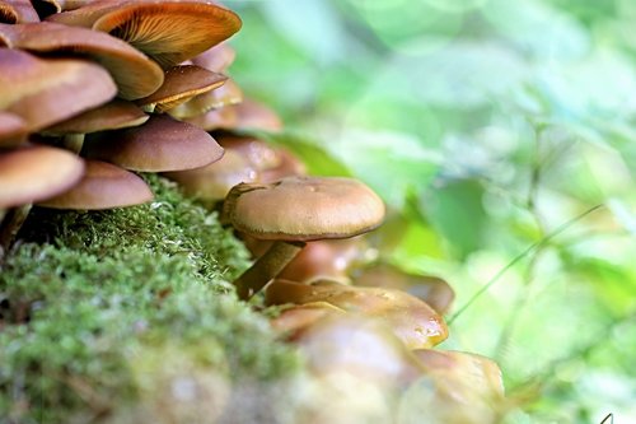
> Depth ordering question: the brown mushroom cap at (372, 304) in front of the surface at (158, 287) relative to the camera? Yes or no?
no
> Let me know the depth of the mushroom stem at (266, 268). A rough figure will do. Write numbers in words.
two hundred sixty-five millimetres
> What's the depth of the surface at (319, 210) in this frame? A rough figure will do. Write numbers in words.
two hundred thirty-nine millimetres
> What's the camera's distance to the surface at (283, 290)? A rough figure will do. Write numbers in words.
two hundred sixty-five millimetres
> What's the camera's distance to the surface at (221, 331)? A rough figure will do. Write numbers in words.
one hundred ninety-six millimetres
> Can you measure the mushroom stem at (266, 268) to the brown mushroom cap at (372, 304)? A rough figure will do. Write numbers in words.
thirty-one millimetres
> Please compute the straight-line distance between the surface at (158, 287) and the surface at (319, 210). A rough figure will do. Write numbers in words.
forty-four millimetres
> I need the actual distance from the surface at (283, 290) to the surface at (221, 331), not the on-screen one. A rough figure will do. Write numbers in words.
sixty-nine millimetres
